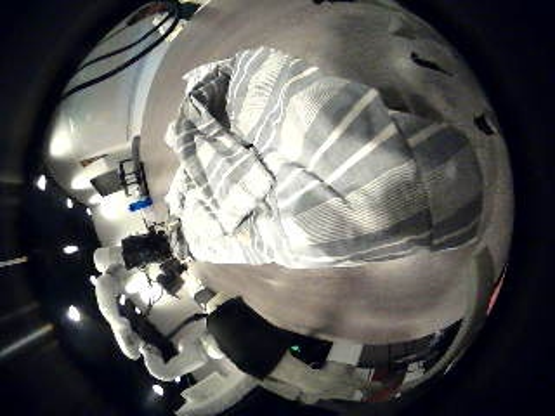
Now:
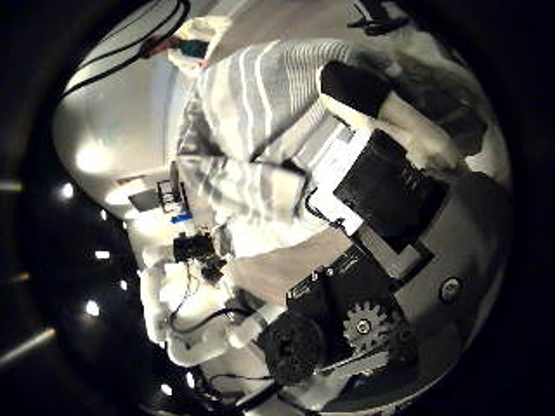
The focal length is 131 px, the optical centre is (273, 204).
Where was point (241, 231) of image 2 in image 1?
[206, 237]
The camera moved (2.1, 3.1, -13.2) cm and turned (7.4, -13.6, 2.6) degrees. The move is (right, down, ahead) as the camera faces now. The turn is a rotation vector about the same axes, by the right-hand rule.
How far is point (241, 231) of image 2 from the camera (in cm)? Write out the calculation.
Match in image 1: (206, 237)
Lens distortion: too large to triangulate
Estimated depth ~ 43.3 cm
